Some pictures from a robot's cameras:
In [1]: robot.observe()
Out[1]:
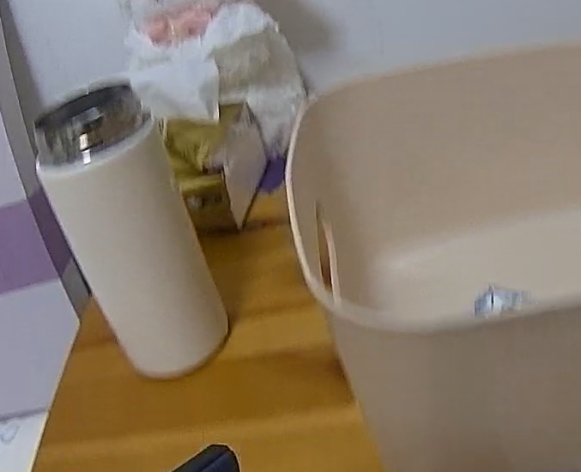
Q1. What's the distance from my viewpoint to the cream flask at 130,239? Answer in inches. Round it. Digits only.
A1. 12

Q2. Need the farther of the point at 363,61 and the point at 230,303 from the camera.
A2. point at 363,61

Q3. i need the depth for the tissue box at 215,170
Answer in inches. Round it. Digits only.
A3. 18

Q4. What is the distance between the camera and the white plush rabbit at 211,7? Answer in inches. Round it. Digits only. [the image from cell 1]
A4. 20

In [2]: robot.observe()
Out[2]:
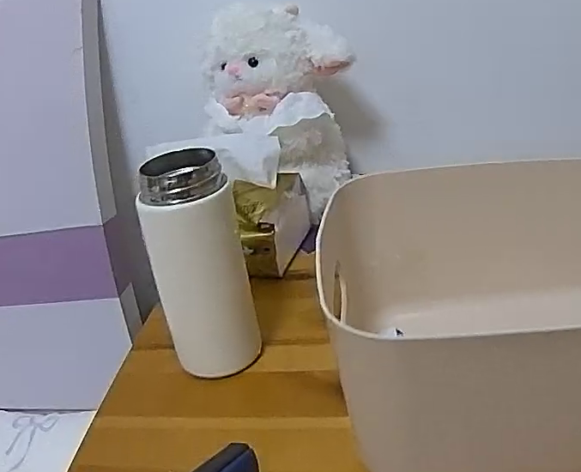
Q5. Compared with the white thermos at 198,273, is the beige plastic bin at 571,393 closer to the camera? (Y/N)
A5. Y

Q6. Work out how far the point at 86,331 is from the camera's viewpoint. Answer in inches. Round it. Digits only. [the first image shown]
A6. 16

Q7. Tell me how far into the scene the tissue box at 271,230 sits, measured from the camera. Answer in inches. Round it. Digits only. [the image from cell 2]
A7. 22

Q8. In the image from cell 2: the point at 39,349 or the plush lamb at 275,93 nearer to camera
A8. plush lamb at 275,93

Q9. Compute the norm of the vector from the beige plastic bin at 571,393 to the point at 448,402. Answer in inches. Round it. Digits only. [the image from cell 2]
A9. 2

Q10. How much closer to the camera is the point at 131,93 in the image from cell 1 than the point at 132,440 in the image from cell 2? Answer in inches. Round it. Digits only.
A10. 4

